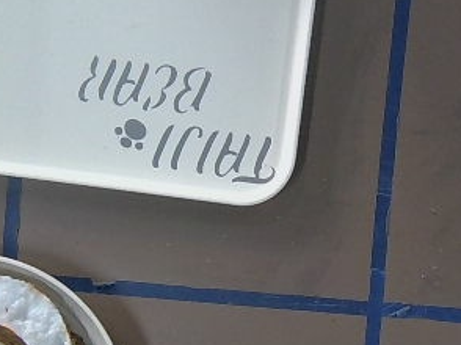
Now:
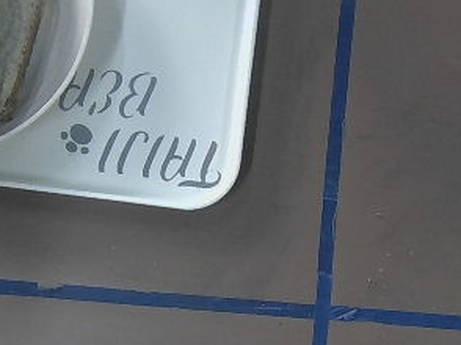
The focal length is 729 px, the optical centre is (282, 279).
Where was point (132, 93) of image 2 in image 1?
[187, 88]
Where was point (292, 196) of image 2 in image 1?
[346, 192]
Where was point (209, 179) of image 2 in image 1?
[263, 175]
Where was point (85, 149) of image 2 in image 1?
[139, 145]
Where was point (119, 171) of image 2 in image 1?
[173, 167]
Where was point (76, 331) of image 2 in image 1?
[129, 327]
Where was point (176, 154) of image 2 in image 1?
[230, 150]
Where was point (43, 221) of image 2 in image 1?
[96, 217]
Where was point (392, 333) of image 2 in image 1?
[445, 330]
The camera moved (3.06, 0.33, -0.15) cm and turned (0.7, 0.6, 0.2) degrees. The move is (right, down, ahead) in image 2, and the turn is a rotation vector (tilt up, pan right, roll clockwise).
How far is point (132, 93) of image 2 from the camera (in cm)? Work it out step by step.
Same point in image 1: (187, 88)
Lens distortion: small
With the camera's turn undone = (187, 88) rotated by (-0.7, -0.6, -0.2) degrees = (179, 98)
Disparity in x = 179 - 132 = 47 px
Pixels from centre = 179 - 282 = -103 px
Depth = (focal length × move right - pixels from centre × move ahead) / disparity = (729 × 3.06 - (-103) × (-0.15)) / 47 = (2230.74 - 15.45) / 47 = 2215.29 / 47 = 47.1 cm
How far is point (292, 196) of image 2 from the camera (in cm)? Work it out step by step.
Same point in image 1: (346, 192)
Lens distortion: small
With the camera's turn undone = (346, 192) rotated by (-0.7, -0.6, -0.2) degrees = (338, 201)
Disparity in x = 338 - 292 = 46 px
Pixels from centre = 338 - 282 = 56 px
Depth = (focal length × move right - pixels from centre × move ahead) / disparity = (729 × 3.06 - 56 × (-0.15)) / 46 = (2230.74 - (-8.4)) / 46 = 2239.14 / 46 = 48.7 cm
